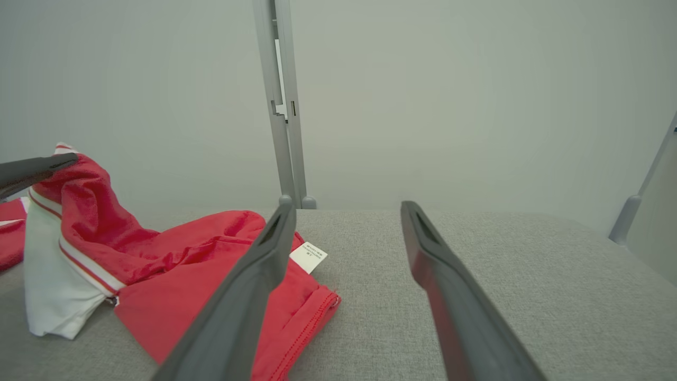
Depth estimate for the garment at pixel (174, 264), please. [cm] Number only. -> 25.7
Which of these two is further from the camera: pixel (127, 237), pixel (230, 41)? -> pixel (230, 41)
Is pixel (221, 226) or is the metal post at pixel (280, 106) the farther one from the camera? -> metal post at pixel (280, 106)
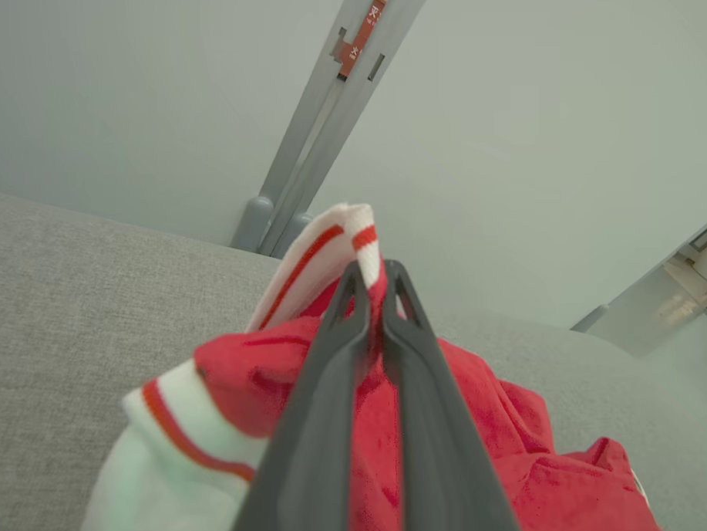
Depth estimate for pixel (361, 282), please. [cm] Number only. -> 9.5
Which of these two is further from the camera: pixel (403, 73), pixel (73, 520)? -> pixel (403, 73)
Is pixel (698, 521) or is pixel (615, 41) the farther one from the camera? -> pixel (615, 41)
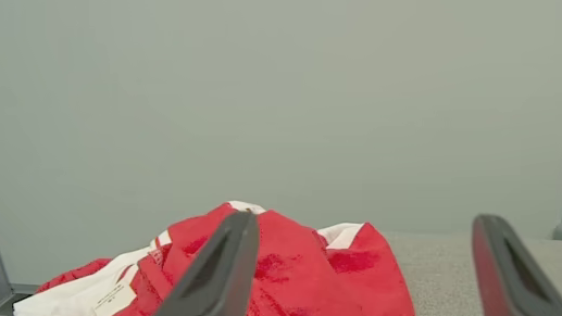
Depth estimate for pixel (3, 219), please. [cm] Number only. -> 99.2
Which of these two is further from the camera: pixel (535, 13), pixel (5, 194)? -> pixel (5, 194)
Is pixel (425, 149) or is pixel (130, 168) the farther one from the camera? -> pixel (130, 168)
